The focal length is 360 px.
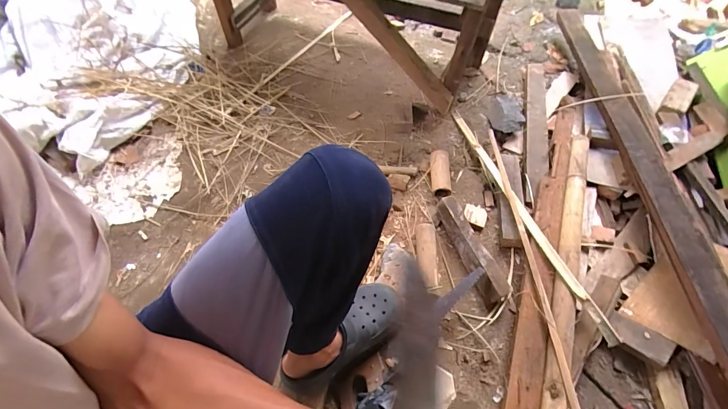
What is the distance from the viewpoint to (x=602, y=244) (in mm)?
866

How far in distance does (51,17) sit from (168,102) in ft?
1.712

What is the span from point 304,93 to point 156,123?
47.9 cm

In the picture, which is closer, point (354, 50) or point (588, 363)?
point (588, 363)

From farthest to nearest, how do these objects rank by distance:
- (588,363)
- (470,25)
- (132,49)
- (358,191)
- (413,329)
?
(132,49) > (470,25) > (588,363) > (358,191) > (413,329)

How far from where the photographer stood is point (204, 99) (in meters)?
1.174

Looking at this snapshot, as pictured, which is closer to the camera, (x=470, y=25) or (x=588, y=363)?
(x=588, y=363)

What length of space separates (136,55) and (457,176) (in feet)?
3.829

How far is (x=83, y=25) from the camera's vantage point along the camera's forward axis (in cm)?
116.4

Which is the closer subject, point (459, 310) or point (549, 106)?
point (459, 310)

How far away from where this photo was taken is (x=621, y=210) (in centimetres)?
96.4

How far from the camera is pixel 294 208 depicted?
34.8 cm

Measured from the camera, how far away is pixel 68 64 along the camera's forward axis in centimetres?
119.6

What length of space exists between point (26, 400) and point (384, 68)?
1304mm

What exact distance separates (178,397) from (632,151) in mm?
1084

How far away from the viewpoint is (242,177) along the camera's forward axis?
3.498 ft

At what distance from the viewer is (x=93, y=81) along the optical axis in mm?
1155

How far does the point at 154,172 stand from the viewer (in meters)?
1.062

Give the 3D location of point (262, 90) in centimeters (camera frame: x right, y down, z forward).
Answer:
(-35.0, -39.1, 122.0)

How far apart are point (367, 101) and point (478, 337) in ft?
2.759

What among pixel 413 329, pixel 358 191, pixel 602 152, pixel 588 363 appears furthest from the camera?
pixel 602 152

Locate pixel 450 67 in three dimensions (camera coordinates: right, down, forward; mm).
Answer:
(253, -399, 1039)

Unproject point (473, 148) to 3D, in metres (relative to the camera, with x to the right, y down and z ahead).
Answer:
(0.339, -0.175, 1.104)
